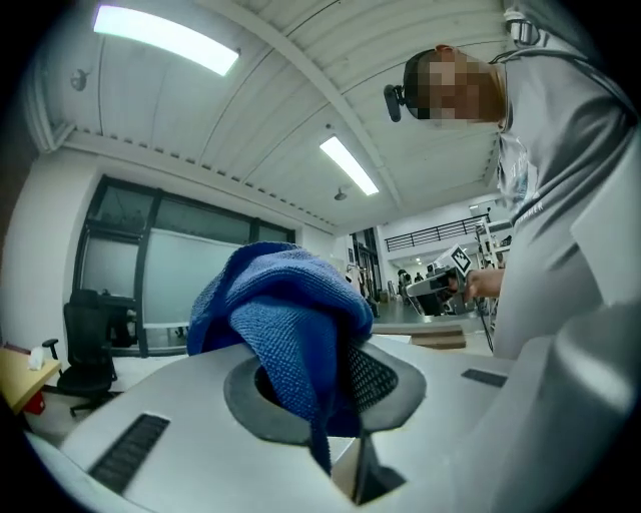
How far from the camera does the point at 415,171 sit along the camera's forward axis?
215.8 centimetres

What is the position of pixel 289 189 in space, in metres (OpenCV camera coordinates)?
(-0.580, -1.195, 2.567)

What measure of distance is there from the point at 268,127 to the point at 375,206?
274.9cm

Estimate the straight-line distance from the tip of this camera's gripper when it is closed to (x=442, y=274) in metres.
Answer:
0.325

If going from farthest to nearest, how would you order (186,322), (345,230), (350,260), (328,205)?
(350,260) → (345,230) → (328,205) → (186,322)

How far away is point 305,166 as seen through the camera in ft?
6.740

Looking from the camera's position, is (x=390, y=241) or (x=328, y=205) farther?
(x=390, y=241)

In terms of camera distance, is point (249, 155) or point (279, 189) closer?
point (249, 155)

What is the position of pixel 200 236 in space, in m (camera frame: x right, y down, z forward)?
(-1.954, -0.308, 2.048)

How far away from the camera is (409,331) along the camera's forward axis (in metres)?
2.696

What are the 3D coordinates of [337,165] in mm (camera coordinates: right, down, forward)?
(224, -1359, 2073)

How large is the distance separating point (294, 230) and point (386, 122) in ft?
9.033

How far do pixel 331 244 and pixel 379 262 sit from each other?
3.719 meters

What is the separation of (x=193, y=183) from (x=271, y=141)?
1275mm

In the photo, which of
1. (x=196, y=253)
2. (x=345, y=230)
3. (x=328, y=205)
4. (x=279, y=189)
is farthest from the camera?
(x=345, y=230)

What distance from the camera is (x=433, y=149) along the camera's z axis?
1.648 m

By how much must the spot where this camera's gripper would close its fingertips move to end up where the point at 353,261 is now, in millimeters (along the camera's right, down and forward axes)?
(1030, 115, 4896)

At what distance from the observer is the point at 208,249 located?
207.5 centimetres

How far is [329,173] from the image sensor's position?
2.250m

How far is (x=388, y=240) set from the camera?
23.093 feet

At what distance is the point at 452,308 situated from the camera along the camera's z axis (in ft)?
0.922

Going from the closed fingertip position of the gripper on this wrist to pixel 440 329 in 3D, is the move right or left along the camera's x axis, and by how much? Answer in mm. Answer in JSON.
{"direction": "right", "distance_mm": 2374}

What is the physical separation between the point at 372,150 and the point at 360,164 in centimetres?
25.7

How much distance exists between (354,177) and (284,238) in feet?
7.105

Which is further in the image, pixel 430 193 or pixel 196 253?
pixel 430 193

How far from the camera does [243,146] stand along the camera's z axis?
5.089ft

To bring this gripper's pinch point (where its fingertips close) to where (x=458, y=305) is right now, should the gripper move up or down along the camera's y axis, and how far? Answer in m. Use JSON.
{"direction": "down", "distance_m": 0.061}
